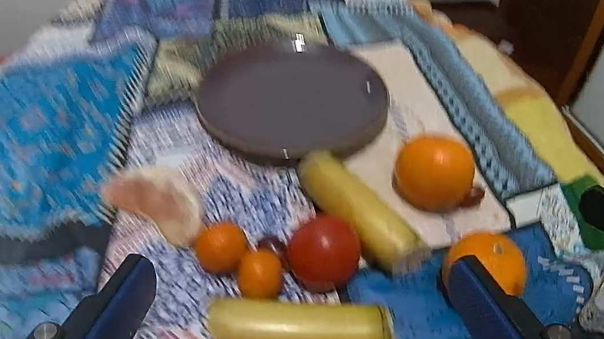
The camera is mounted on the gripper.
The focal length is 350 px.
Q1. Looking at the red tomato at (322,251), how wide is it?
A1. 4.8 centimeters

Q2. For this image, determine the depth of the red tomato at (322,251).
A2. Approximately 21.0 centimeters.

